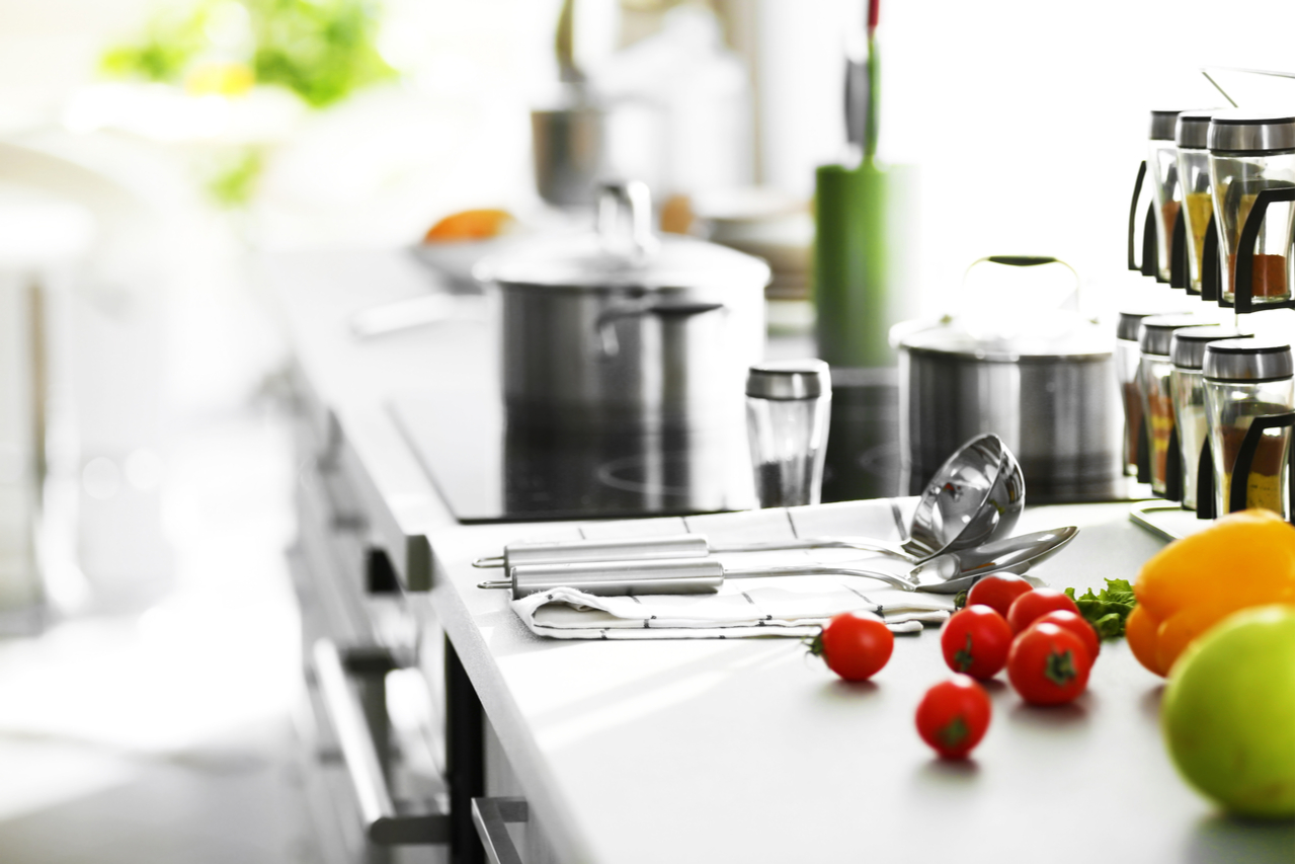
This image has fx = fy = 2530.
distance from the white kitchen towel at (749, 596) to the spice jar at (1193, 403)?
0.9ft
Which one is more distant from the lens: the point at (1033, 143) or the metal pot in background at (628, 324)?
The point at (1033, 143)
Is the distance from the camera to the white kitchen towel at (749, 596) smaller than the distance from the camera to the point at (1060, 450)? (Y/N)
Y
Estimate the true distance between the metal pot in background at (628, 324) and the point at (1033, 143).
1.8ft
